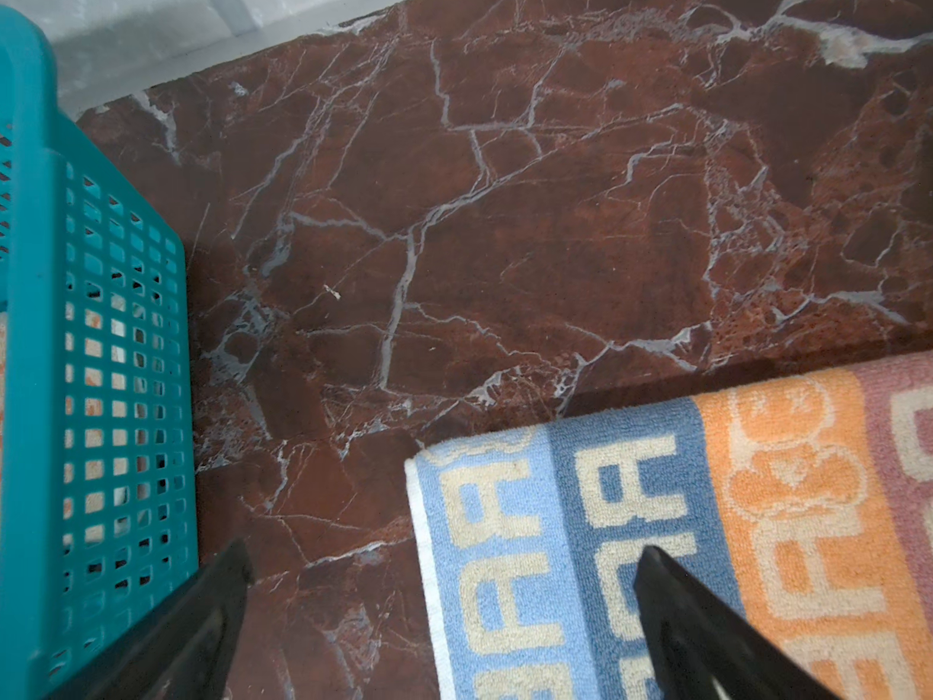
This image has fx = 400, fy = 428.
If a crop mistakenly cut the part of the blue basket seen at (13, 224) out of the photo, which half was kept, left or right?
Right
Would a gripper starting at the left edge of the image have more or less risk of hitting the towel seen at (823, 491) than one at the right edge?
Less
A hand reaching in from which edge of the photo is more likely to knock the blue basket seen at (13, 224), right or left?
Left
